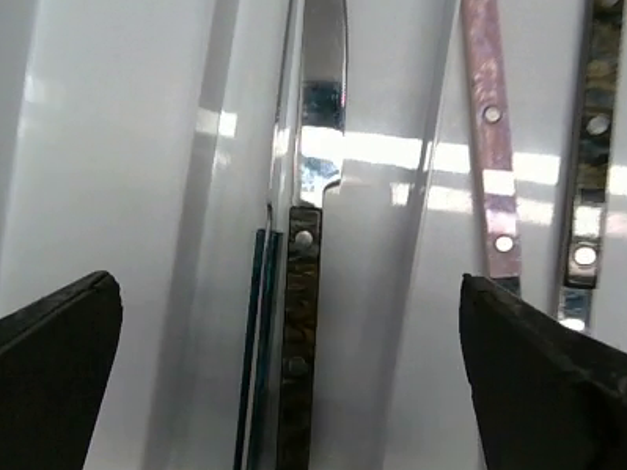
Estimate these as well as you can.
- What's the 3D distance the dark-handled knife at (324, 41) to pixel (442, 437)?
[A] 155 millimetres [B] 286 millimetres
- A
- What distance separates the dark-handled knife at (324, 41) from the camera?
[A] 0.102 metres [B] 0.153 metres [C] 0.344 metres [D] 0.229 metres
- D
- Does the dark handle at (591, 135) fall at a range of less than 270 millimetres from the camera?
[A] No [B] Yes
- B
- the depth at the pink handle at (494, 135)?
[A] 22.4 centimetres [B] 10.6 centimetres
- A
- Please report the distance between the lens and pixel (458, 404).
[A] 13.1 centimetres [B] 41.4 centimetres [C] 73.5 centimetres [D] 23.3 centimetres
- D
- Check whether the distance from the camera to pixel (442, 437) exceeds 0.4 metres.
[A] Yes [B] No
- B
